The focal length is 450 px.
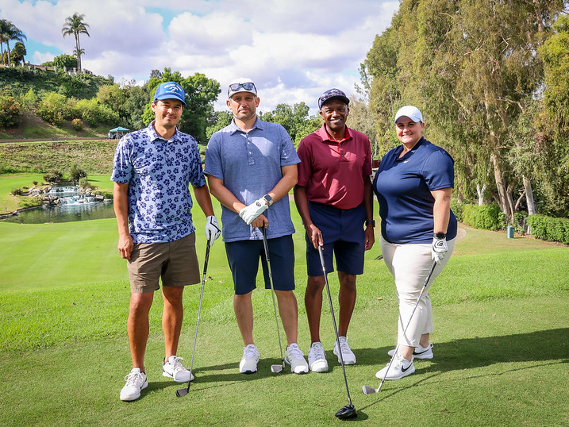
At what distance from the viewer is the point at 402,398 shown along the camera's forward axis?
2830mm

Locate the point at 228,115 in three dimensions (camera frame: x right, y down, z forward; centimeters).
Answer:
(-920, -1599, 7355)

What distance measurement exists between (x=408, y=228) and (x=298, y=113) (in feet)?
239

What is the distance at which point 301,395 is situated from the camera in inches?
113

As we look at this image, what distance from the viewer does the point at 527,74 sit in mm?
18015

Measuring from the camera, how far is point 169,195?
3251mm

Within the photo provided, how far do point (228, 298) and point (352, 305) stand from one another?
2197 millimetres

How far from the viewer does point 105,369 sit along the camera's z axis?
11.2 feet

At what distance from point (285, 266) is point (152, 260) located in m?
1.01

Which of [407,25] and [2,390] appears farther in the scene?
[407,25]

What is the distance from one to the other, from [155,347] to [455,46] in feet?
63.2

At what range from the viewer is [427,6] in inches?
784

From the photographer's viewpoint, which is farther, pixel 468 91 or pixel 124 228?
pixel 468 91

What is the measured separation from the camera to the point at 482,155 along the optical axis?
2118 centimetres

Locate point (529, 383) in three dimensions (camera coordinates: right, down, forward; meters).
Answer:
(1.59, 1.11, 2.95)

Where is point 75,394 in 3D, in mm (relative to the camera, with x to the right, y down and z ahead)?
(-1388, 1200, 2991)

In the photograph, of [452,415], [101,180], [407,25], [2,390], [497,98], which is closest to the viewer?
[452,415]

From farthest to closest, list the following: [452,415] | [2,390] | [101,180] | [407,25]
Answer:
1. [101,180]
2. [407,25]
3. [2,390]
4. [452,415]

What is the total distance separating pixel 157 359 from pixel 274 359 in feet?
3.14

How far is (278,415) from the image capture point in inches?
102

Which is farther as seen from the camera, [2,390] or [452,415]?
[2,390]

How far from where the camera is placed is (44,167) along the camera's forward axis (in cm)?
4288

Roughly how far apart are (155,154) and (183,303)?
8.66ft
